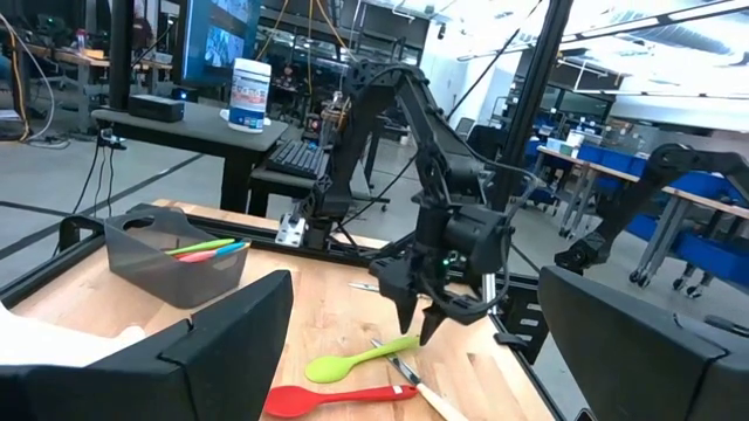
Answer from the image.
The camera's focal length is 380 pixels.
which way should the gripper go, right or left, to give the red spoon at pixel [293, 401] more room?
right

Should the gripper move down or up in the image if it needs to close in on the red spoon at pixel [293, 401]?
down

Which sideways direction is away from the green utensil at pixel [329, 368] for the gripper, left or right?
right

